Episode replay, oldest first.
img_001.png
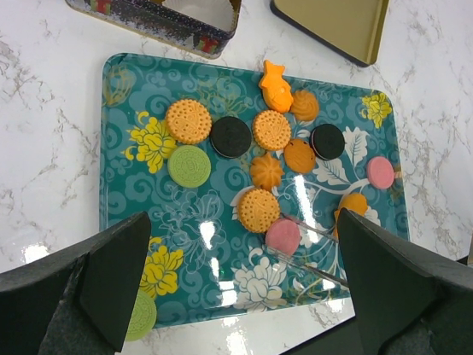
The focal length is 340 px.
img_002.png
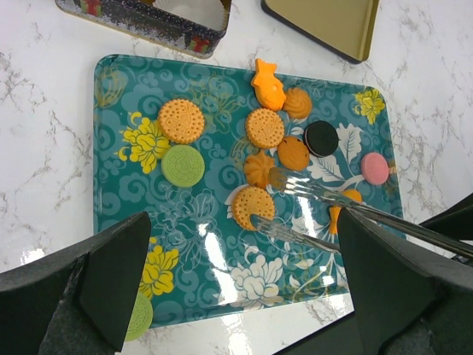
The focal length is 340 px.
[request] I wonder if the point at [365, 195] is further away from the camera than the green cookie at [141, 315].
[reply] yep
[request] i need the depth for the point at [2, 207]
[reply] 29.1 centimetres
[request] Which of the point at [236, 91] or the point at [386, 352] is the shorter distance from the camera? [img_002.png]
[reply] the point at [386, 352]
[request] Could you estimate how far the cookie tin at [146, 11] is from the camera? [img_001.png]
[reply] 32.5 centimetres
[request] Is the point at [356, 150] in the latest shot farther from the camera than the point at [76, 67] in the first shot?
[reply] yep
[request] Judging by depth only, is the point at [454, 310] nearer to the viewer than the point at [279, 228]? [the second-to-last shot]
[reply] yep
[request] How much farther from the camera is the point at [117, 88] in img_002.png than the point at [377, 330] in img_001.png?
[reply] 24.1 centimetres
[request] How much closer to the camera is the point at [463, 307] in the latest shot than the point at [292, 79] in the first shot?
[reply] 34.5 centimetres
